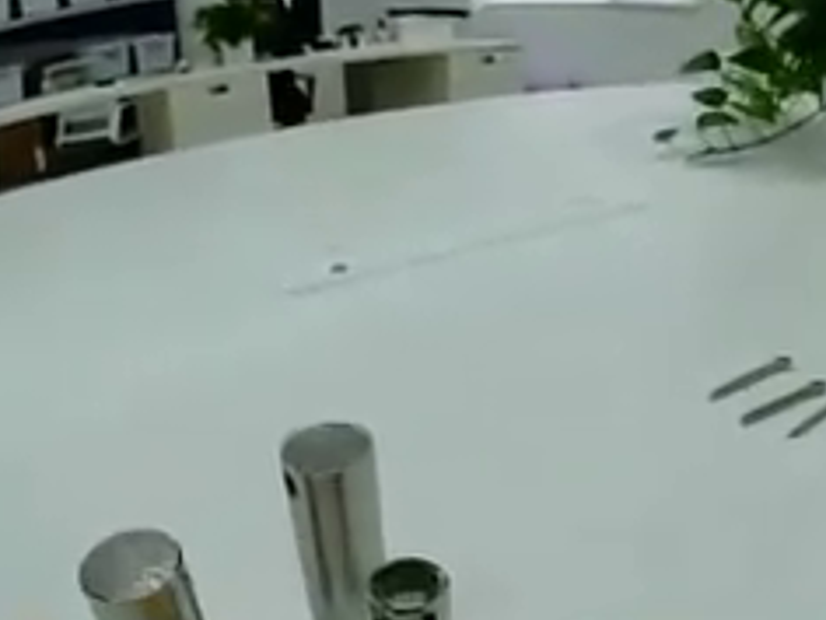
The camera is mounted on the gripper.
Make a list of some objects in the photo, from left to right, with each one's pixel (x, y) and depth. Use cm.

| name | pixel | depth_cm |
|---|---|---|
| white storage bin | [106, 61] | 443.4 |
| white storage bin | [155, 54] | 458.7 |

